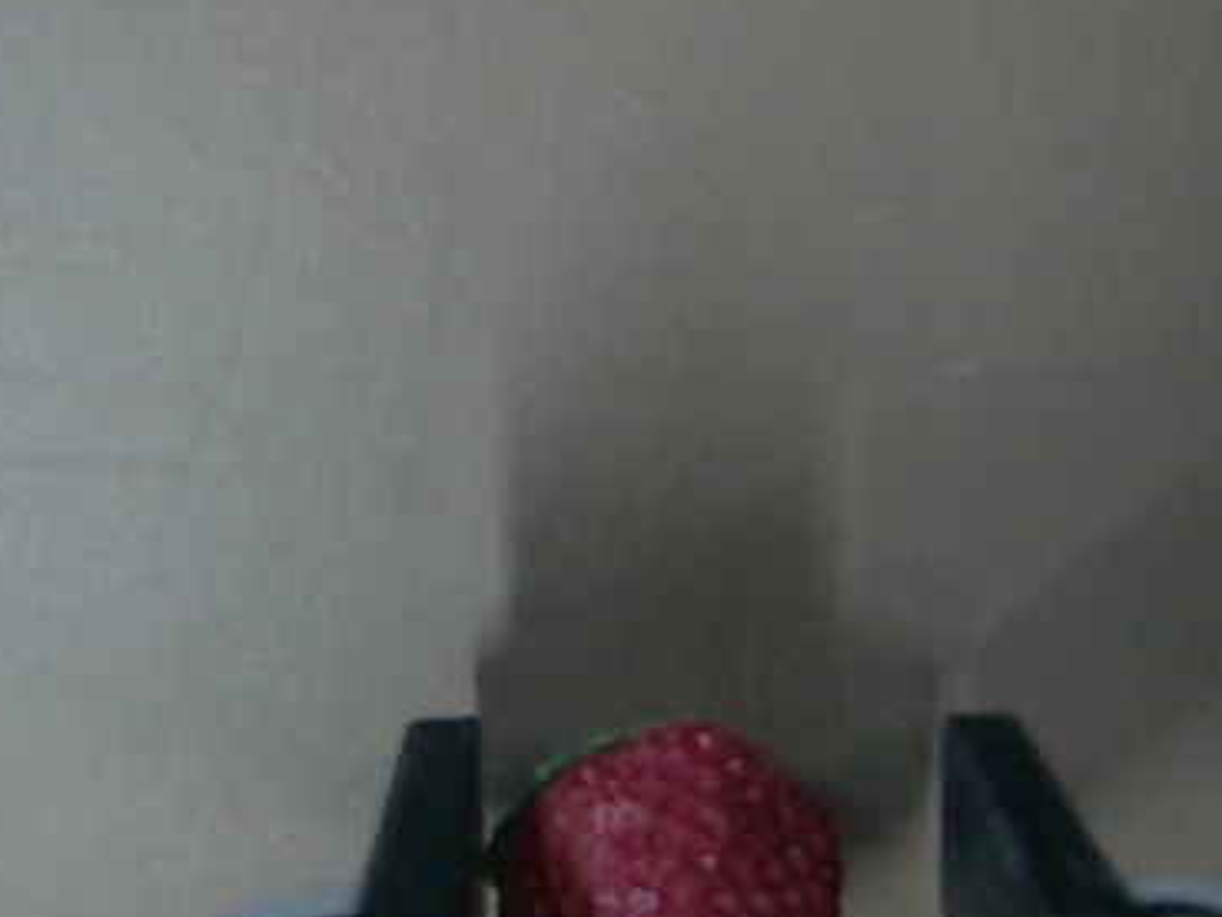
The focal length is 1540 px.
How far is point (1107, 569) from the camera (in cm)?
15.3
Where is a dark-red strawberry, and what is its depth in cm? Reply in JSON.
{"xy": [665, 872], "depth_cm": 13.4}
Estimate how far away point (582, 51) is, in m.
0.144
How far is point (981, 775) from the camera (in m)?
0.140
